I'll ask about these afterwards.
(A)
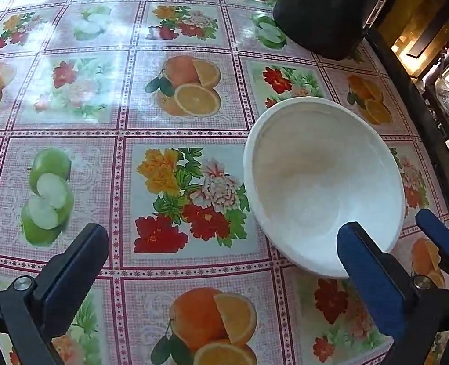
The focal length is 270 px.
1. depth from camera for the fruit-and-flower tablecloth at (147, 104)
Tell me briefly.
Close to 25.0 cm.
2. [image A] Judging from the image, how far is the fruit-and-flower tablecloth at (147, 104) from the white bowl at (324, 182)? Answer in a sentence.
I'd say 18.9 cm.
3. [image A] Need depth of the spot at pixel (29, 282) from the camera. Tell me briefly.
Roughly 6.4 cm from the viewpoint.
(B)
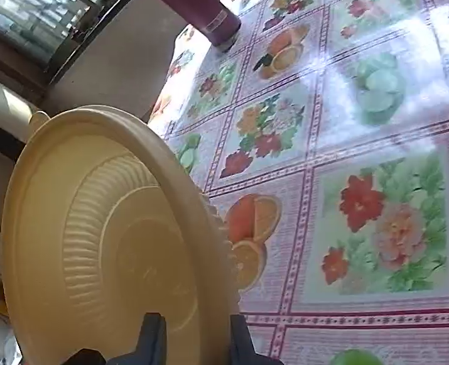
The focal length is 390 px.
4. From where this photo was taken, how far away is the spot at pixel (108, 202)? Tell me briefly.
Approximately 18.2 cm.
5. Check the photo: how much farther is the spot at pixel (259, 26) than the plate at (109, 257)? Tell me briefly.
Looks like 34.8 cm.
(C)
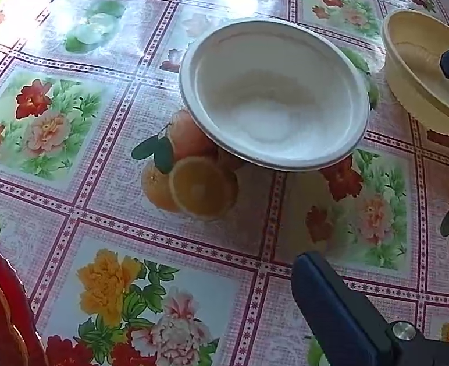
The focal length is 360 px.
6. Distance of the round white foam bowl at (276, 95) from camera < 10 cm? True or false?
False
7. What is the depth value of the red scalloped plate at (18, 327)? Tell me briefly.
Close to 14.2 cm.
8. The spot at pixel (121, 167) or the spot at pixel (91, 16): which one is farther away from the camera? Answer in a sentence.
My answer is the spot at pixel (91, 16).
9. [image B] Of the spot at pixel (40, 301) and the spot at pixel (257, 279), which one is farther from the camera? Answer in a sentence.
That's the spot at pixel (257, 279).
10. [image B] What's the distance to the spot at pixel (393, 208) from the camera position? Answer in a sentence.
It's 22.3 cm away.
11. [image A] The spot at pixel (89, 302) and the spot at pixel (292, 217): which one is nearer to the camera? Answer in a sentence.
The spot at pixel (89, 302) is closer to the camera.
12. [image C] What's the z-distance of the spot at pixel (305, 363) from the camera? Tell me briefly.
Roughly 19.3 cm from the viewpoint.
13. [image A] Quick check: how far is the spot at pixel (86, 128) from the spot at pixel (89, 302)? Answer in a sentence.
My estimate is 15.2 cm.
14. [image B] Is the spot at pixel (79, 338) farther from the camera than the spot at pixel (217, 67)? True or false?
False
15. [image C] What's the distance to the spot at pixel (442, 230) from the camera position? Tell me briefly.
Depth: 25.0 cm.
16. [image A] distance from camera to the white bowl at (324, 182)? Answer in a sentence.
Its depth is about 25.1 cm.
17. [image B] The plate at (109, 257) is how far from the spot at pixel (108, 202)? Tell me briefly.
Best guess: 2.8 cm.
